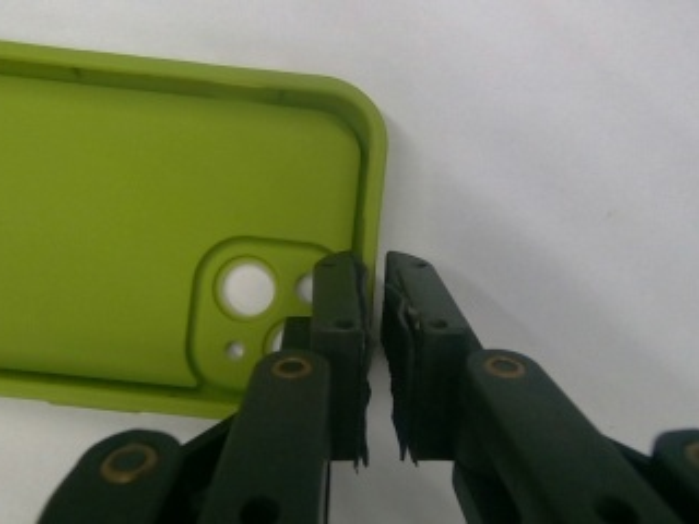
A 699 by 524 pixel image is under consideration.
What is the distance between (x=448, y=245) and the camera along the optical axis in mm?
118

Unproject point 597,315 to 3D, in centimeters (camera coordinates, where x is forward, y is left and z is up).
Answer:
(12.0, -6.1, -1.3)

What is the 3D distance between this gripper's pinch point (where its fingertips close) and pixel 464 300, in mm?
25

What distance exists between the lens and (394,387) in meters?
0.082

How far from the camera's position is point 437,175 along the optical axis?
0.390ft

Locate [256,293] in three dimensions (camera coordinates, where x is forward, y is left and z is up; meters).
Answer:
(0.094, 0.019, -0.006)

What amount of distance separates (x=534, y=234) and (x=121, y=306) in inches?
3.78

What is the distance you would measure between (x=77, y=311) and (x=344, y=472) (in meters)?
0.069

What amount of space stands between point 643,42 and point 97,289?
5.68 inches

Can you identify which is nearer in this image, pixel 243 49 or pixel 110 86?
pixel 110 86

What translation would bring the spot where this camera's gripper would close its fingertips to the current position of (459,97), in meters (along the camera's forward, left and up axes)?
(0.008, -0.024, 0.048)

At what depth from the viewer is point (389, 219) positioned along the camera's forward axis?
117 mm

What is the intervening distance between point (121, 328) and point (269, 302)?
2.9cm

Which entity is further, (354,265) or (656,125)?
(656,125)

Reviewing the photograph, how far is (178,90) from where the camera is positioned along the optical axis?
0.091 meters

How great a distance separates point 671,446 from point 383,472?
0.069m

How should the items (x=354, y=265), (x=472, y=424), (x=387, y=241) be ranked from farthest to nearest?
1. (x=387, y=241)
2. (x=354, y=265)
3. (x=472, y=424)

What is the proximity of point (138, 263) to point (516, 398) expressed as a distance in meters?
0.072

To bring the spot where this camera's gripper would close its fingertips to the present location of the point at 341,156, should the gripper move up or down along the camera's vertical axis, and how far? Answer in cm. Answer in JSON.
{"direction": "up", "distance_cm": 2.8}

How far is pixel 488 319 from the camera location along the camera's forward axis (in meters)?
0.117

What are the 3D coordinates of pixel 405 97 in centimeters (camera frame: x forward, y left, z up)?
(12.0, -1.4, 4.1)

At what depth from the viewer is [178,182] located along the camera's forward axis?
93 mm

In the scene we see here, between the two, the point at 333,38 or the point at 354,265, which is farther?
the point at 333,38

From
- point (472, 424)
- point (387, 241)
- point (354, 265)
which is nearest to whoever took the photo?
point (472, 424)

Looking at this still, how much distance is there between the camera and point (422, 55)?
0.121 metres

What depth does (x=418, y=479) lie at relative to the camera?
113mm

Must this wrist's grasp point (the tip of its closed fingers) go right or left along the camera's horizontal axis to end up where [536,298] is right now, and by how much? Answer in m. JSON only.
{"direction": "right", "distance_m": 0.042}
